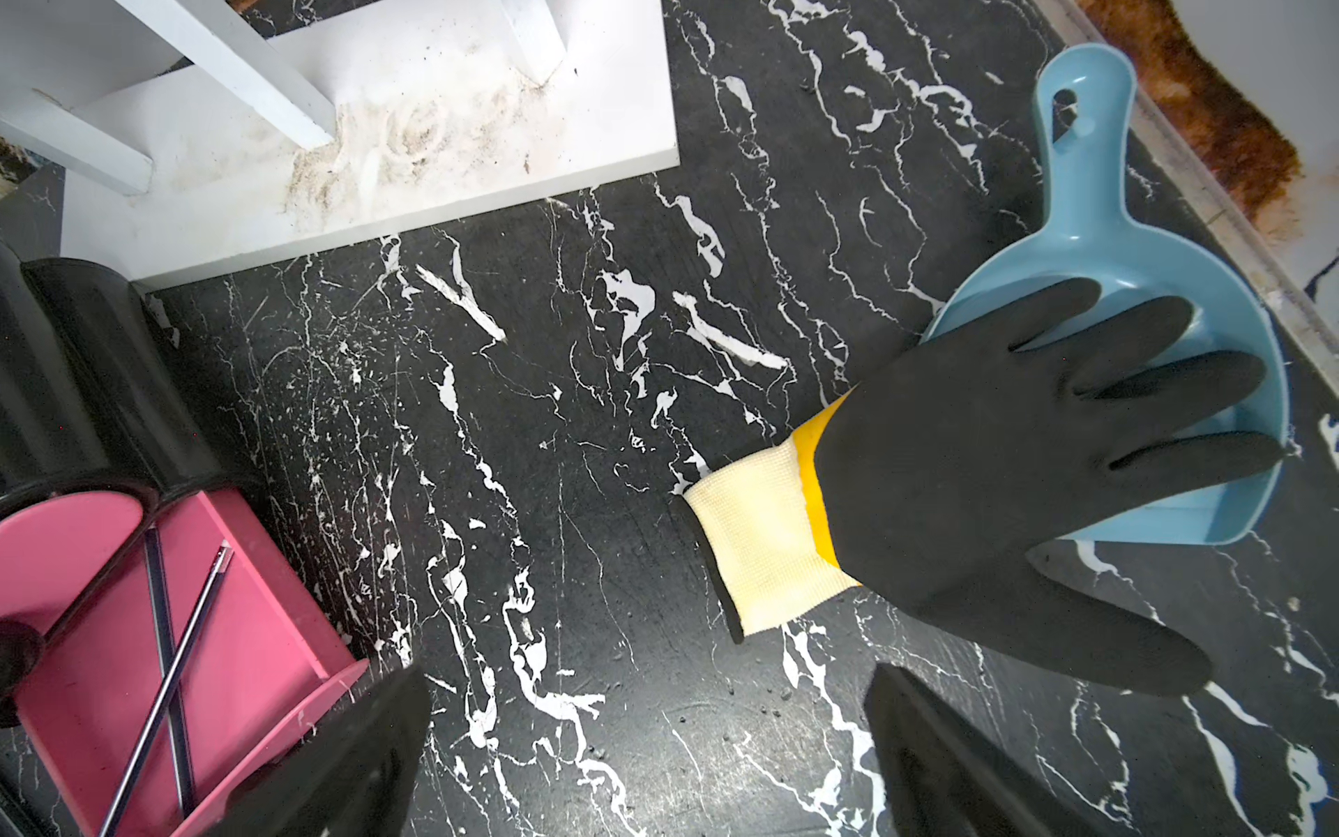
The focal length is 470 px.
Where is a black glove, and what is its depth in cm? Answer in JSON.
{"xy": [1014, 470], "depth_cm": 20.2}
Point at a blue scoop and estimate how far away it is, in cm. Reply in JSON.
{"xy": [1088, 144], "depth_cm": 20.8}
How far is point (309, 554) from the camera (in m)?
0.301
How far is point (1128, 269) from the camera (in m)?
0.212
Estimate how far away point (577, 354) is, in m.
0.279
